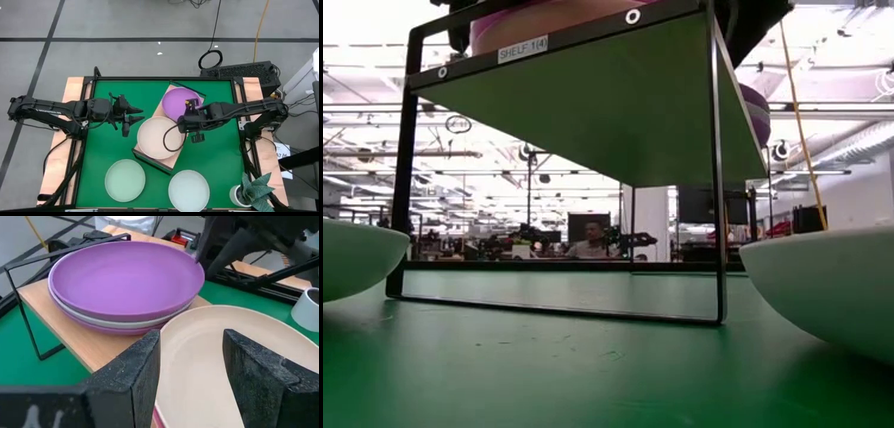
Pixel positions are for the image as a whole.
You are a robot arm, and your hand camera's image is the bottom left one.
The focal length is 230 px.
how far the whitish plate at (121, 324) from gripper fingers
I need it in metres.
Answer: 0.146m in a straight line.
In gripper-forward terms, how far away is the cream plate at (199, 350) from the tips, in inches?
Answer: I'd say 5.2in.
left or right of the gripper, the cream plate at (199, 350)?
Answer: Right for the cream plate at (199, 350).
